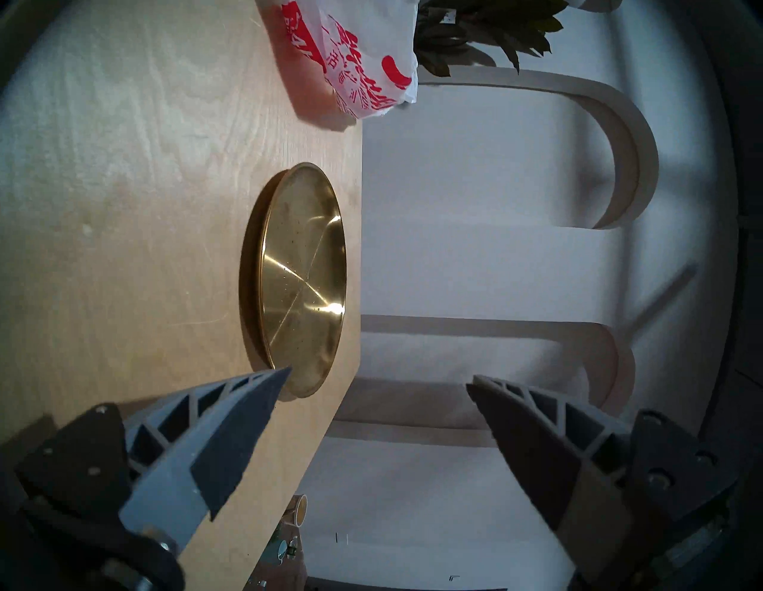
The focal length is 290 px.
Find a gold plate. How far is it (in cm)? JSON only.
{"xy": [303, 259], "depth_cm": 29.1}
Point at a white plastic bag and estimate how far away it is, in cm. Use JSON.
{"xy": [361, 42], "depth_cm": 21.2}
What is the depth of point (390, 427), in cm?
185.0
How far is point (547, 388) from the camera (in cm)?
174.0
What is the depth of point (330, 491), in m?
1.849
